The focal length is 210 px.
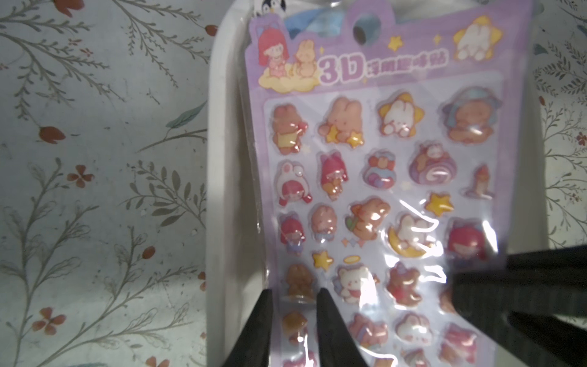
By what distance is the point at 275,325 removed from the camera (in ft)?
0.292

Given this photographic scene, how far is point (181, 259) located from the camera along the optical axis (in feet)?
0.416

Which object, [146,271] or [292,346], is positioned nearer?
[292,346]

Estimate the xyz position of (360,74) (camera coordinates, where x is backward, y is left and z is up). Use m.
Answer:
(-0.082, -0.027, 0.041)

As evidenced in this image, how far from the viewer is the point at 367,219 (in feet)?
0.286

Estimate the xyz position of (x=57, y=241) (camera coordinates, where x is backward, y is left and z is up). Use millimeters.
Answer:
(-114, 131, -30)

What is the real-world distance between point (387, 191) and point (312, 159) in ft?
0.110

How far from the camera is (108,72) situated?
0.122 meters

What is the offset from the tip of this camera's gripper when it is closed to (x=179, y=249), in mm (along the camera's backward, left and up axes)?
(-31, 70, 12)

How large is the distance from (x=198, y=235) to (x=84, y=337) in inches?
3.06

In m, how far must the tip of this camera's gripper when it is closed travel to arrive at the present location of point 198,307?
0.071

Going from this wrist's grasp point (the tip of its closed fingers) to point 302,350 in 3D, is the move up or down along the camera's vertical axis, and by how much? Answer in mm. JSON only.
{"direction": "down", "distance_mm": 18}

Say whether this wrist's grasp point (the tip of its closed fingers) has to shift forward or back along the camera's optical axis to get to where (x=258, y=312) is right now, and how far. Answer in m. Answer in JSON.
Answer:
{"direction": "back", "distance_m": 0.017}

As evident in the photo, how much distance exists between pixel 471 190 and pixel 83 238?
194mm

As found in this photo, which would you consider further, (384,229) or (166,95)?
(166,95)

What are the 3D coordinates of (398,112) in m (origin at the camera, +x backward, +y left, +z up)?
(-0.082, -0.042, 0.026)

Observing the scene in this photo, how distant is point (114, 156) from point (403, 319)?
0.170 meters

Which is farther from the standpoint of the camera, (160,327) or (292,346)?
(160,327)

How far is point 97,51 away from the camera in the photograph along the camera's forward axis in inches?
4.79

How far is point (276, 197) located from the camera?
88 mm

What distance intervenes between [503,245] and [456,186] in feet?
0.082

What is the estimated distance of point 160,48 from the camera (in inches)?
5.08

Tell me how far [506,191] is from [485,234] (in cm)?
1.7

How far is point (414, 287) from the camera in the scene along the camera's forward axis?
8.4 centimetres

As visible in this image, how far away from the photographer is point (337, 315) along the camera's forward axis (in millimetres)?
77
